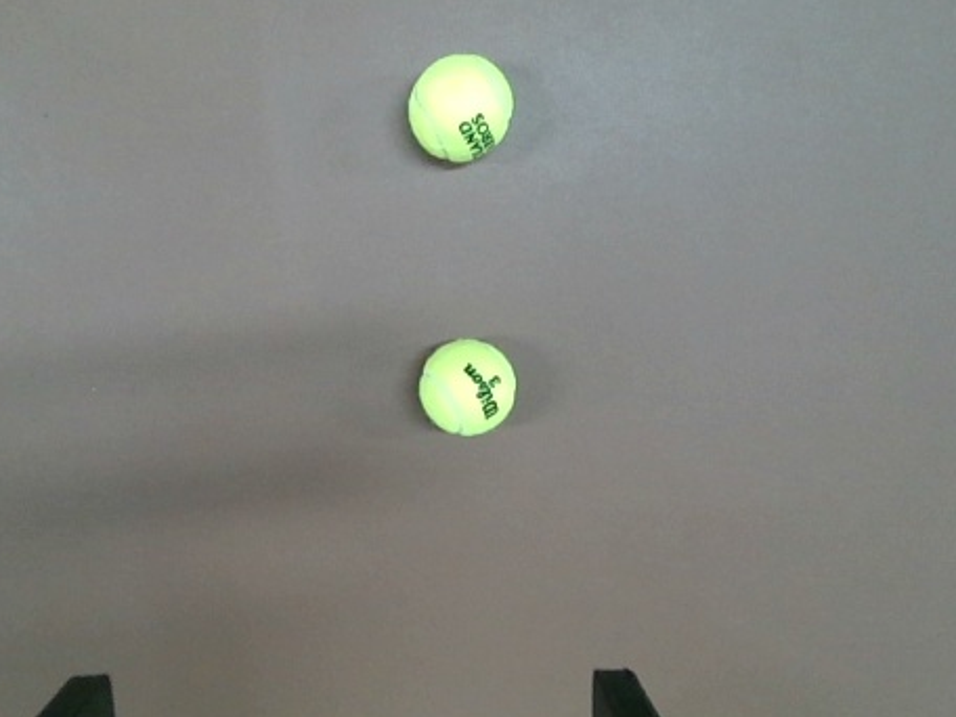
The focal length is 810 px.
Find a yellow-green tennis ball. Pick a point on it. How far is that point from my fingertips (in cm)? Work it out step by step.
Where the fingertips would meet: at (353, 684), depth ≈ 16.4 cm
Yellow-green tennis ball: at (460, 107), depth ≈ 51.1 cm
Ahead = object depth - fingertip depth = 51.1 - 16.4 = 34.7 cm
Right of the fingertips ≈ 4.4 cm
Down from the fingertips ≈ -23.7 cm
Distance = sqrt(ahead^2 + right^2 + down^2) = sqrt(34.7^2 + 4.4^2 + (-23.7)^2) = 42.3 cm
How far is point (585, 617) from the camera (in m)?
0.653
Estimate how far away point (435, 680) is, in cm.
66.9
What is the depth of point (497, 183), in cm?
57.9
